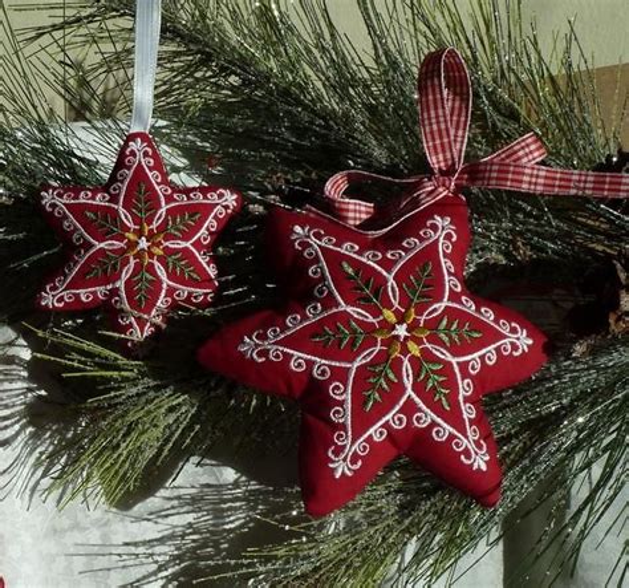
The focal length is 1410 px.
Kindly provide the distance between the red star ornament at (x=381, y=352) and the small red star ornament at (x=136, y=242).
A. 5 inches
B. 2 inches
A. 5 inches
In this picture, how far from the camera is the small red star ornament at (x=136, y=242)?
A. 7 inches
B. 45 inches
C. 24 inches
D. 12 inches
C. 24 inches
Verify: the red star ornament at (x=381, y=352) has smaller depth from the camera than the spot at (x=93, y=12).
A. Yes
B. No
A. Yes
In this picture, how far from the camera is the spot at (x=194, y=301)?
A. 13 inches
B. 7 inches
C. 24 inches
C. 24 inches
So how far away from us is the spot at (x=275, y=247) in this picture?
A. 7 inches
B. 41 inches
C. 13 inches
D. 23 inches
D. 23 inches
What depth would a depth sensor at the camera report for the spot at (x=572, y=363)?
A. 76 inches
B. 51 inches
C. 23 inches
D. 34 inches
C. 23 inches
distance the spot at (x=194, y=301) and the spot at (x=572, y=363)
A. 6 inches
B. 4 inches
A. 6 inches
